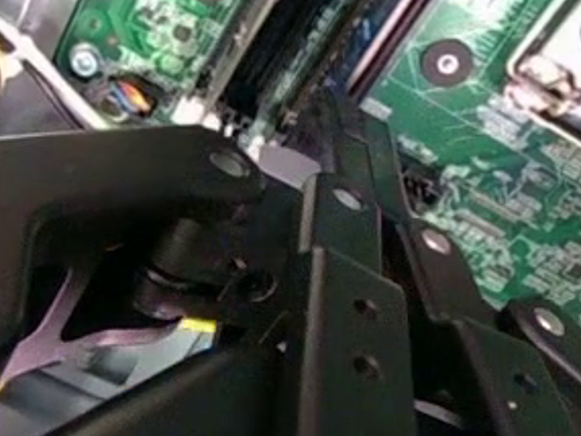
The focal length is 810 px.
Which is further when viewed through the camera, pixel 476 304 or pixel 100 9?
pixel 100 9

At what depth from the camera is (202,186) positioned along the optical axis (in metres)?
0.112

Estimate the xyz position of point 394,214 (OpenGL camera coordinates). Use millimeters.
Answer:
(18, 1, -137)

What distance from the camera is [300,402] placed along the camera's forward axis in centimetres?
7.8

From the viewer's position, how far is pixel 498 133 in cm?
19.8

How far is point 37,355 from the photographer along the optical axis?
0.100 m

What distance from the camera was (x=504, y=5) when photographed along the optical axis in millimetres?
181

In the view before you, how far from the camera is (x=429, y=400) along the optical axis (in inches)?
4.12

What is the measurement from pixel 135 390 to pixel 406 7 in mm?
125

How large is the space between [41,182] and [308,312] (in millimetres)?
35

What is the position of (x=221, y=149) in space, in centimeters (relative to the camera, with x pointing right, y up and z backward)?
(-1.0, 1.0, -12.2)

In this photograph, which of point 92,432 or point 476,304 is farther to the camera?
point 476,304

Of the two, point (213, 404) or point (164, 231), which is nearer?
point (213, 404)

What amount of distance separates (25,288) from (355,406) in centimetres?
3.4

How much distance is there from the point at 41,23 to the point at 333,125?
0.084 m

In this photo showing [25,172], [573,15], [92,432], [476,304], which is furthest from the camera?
[573,15]

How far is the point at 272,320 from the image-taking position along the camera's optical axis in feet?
0.356

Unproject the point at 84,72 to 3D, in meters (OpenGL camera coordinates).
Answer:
(-0.049, 0.035, -0.193)

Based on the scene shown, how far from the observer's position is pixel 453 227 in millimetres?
214

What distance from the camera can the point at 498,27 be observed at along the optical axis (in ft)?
0.603

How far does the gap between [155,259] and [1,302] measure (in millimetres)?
37

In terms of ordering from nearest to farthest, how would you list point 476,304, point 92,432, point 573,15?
point 92,432 < point 476,304 < point 573,15

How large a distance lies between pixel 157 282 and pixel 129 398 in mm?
35
